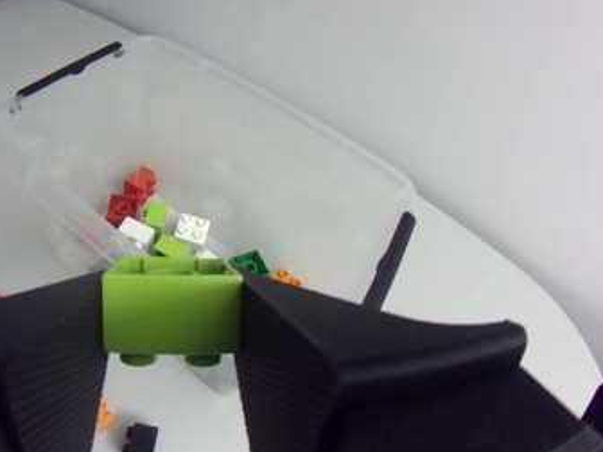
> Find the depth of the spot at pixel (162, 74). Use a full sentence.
From the viewpoint of this photo, the spot at pixel (162, 74) is 33.9 cm away.
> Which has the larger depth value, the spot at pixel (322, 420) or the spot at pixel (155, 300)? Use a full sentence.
In this photo, of the spot at pixel (322, 420) and the spot at pixel (155, 300), the more distant one is the spot at pixel (155, 300).
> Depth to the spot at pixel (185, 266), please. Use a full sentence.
In this image, the depth of the spot at pixel (185, 266) is roughly 10.8 cm.
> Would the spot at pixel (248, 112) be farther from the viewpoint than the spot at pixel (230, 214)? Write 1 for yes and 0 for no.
0
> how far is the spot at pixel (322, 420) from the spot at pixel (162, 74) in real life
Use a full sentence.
As the crow flies, the spot at pixel (162, 74) to the spot at pixel (322, 420) is 35.7 cm.
